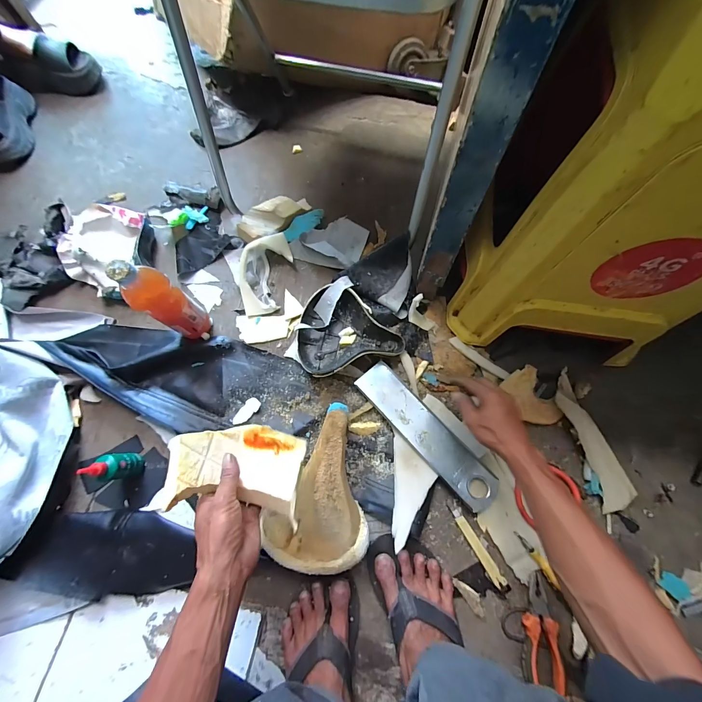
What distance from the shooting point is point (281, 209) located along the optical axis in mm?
705

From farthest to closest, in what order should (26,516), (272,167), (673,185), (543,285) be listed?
1. (272,167)
2. (26,516)
3. (543,285)
4. (673,185)

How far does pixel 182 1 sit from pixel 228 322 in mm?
797

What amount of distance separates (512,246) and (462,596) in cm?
55.8

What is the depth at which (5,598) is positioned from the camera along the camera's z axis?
513mm

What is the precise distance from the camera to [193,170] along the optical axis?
2.648ft

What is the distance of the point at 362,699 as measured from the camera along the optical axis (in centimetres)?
47.4

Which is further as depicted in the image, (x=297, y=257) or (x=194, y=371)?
(x=297, y=257)

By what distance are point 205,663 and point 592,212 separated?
0.61 metres

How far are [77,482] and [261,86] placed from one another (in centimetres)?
94.6

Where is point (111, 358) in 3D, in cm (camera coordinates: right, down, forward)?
(-48.2, 1.5, 63.7)

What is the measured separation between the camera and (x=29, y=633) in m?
0.48

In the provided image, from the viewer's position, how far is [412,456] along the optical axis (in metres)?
0.56

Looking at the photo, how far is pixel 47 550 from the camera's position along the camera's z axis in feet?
1.71

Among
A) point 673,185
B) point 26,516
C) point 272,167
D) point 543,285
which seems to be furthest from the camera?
point 272,167

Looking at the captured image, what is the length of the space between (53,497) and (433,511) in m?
0.64

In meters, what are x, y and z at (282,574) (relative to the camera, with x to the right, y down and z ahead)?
(-0.116, 0.381, 0.537)

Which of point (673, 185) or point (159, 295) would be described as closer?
point (673, 185)

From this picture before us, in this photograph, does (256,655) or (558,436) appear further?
(558,436)

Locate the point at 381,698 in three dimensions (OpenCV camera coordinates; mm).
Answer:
(46, 525, 478)

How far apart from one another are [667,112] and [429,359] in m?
0.44

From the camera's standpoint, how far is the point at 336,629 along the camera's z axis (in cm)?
47.3

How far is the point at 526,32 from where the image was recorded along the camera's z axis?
270 mm
